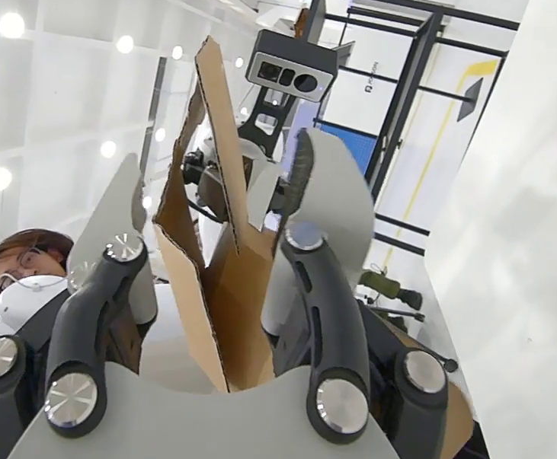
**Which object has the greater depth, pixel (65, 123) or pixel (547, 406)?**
Pixel (65, 123)

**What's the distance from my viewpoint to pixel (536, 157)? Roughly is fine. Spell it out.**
Thirty-eight centimetres

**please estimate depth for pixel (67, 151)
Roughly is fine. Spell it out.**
Three hundred eighty-four centimetres

